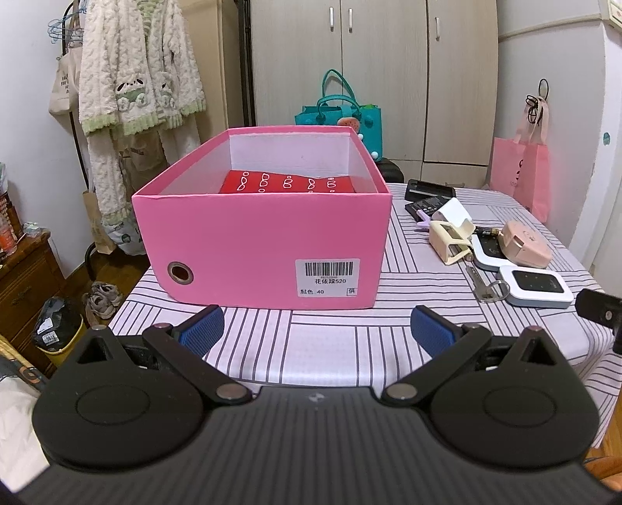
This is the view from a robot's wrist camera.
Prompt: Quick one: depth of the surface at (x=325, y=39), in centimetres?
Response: 95.4 cm

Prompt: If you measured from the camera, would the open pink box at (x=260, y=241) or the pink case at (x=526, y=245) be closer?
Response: The open pink box

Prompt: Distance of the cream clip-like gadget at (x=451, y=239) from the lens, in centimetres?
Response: 30.2 cm

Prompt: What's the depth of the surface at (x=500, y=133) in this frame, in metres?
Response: 1.078 m

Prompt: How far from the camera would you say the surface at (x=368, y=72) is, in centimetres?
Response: 102.0 cm

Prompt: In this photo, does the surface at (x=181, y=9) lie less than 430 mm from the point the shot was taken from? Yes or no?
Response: No

